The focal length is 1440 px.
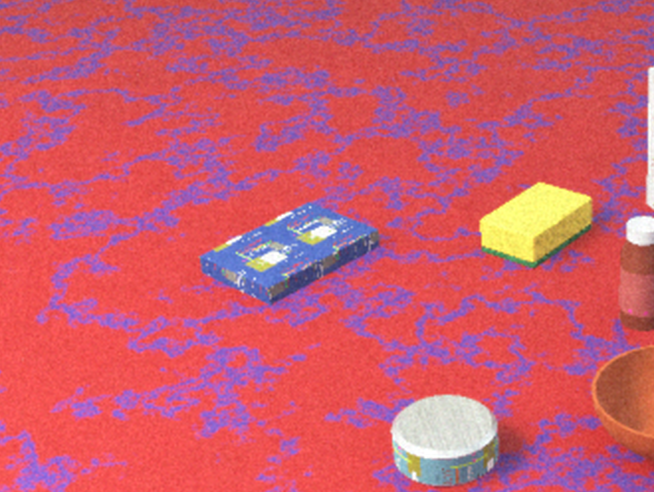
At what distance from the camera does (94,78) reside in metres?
2.012

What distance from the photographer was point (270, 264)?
1.440 m

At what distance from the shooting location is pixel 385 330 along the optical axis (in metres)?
1.349

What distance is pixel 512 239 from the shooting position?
1428 mm

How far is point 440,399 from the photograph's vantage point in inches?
46.35

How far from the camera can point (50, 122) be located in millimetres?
1883

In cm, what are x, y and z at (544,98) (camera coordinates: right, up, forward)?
(27.5, 18.7, 180.8)

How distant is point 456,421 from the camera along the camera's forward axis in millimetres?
1148

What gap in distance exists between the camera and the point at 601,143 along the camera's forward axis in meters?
1.672

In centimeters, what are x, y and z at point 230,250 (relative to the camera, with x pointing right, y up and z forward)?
(-9.8, -0.5, 147.4)

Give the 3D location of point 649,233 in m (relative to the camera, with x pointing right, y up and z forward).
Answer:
(0.286, 0.011, 1.264)

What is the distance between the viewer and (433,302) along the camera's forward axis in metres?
1.386
